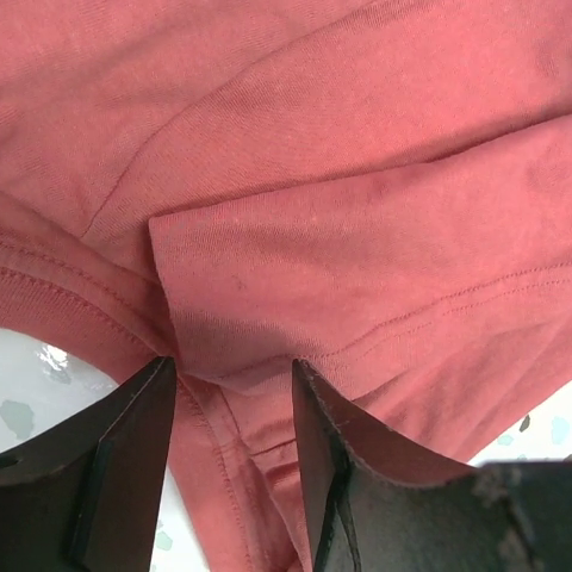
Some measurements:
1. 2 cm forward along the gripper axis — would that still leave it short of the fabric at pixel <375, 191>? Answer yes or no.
Yes
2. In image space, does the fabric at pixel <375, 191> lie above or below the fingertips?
In the image, the fabric at pixel <375, 191> is above the fingertips.
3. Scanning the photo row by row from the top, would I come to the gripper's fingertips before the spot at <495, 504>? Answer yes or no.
Yes.
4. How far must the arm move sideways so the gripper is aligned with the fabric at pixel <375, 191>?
Something like 1.8 in to the right.
